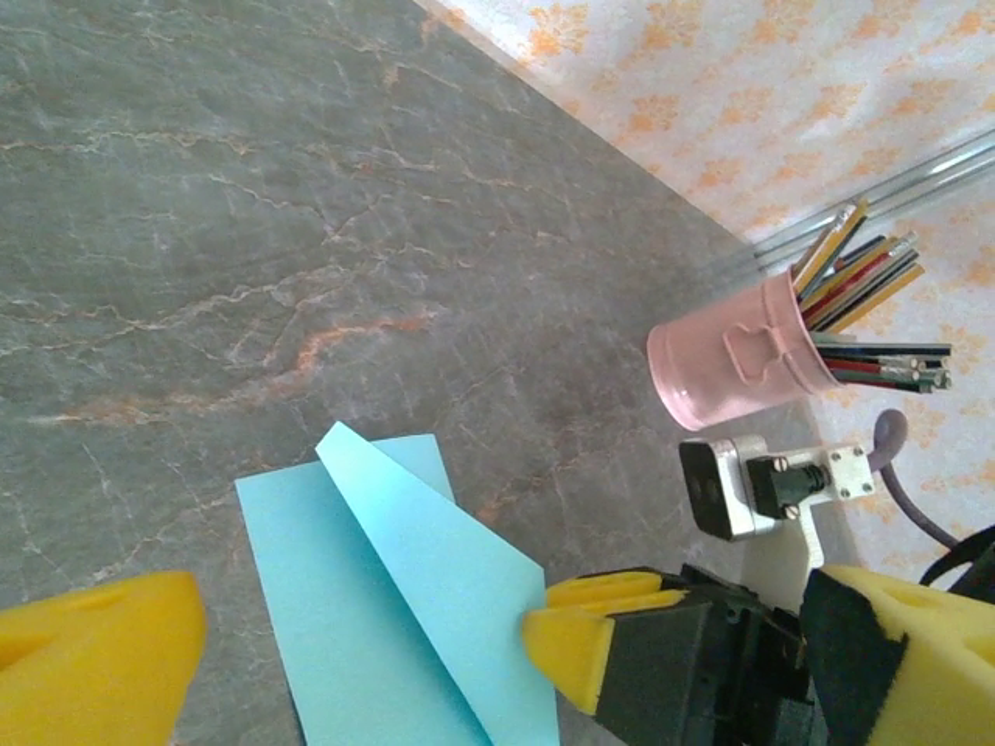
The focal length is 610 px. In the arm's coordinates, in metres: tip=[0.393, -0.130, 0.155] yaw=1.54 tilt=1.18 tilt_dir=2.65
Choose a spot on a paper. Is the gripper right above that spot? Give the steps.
Paper: at (370, 683)
Spot straight below the gripper: (152, 660)
Error right in the image ≈ 0.078 m
Error up in the image ≈ -0.003 m
Image right, in the arm's axes = (cos(yaw), sin(yaw)) = (cos(1.54), sin(1.54)) = (0.031, 1.000)
Image up, in the arm's axes = (-sin(yaw), cos(yaw)) = (-1.000, 0.031)
Move = error right × image right + error up × image up = 0.078 × (0.031, 1.000) + (-0.003) × (-1.000, 0.031) = (0.005, 0.078) m
New position = tip + move = (0.393, -0.130) + (0.005, 0.078) = (0.398, -0.052) m
Length of the move = √(0.005² + 0.078²) = 0.078 m
Lined up (within 0.02 m)? 0.078 ≥ 0.02, so no
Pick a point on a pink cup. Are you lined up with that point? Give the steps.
Pink cup: at (740, 356)
Spot straight below the gripper: (152, 660)
Error right in the image ≈ 0.308 m
Error up in the image ≈ 0.208 m
Image right, in the arm's axes = (cos(yaw), sin(yaw)) = (cos(1.54), sin(1.54)) = (0.031, 1.000)
Image up, in the arm's axes = (-sin(yaw), cos(yaw)) = (-1.000, 0.031)
Move = error right × image right + error up × image up = 0.308 × (0.031, 1.000) + 0.208 × (-1.000, 0.031) = (-0.198, 0.314) m
New position = tip + move = (0.393, -0.130) + (-0.198, 0.314) = (0.195, 0.184) m
Length of the move = √((-0.198)² + 0.314²) = 0.371 m
Lined up (within 0.02 m)? 0.371 ≥ 0.02, so no
